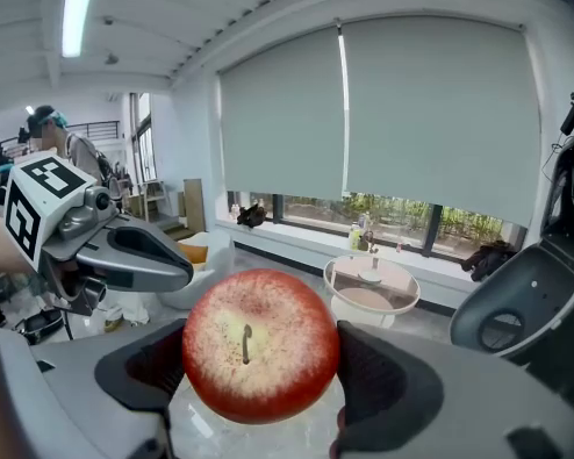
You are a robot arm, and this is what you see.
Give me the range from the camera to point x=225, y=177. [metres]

2.74 m

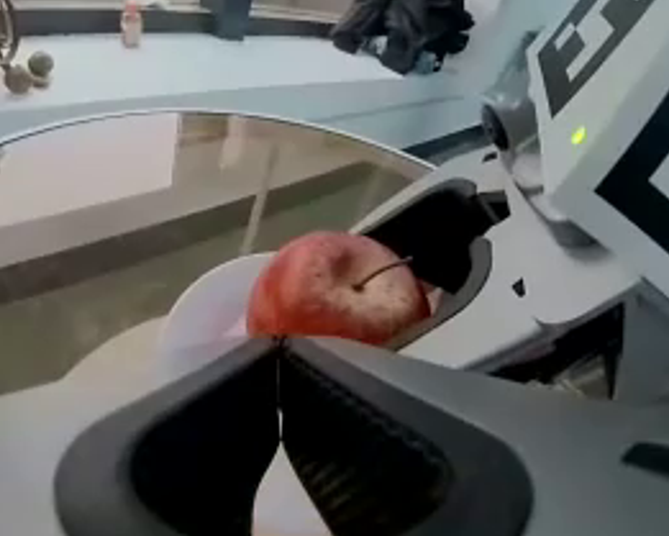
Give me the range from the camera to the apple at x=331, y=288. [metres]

0.15 m

